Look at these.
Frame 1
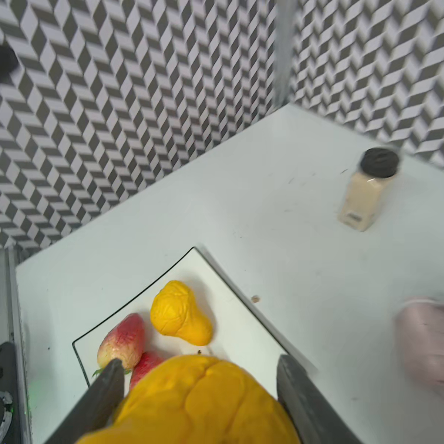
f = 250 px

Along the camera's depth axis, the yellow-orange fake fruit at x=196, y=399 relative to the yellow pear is closer.
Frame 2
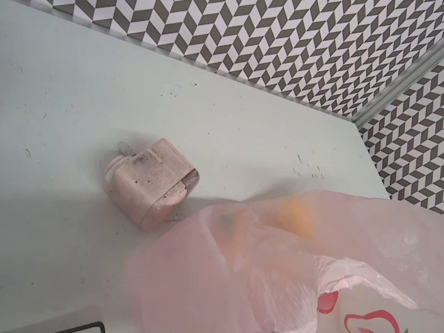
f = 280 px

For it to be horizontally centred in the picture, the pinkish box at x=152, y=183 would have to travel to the right.
